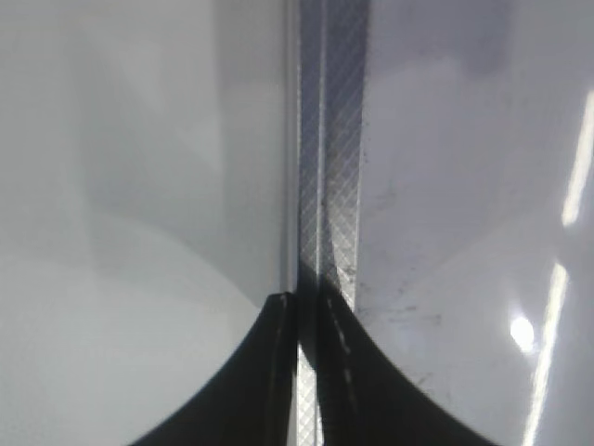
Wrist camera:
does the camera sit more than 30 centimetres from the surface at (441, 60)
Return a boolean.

False

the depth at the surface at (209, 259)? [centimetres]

Roughly 12.5 centimetres.

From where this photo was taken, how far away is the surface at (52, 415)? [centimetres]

Roughly 13.2 centimetres.

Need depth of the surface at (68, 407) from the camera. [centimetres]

Roughly 13.2 centimetres.

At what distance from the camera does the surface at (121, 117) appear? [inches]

Roughly 4.3 inches.

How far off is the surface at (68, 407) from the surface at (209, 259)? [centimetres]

Roughly 6.0 centimetres.

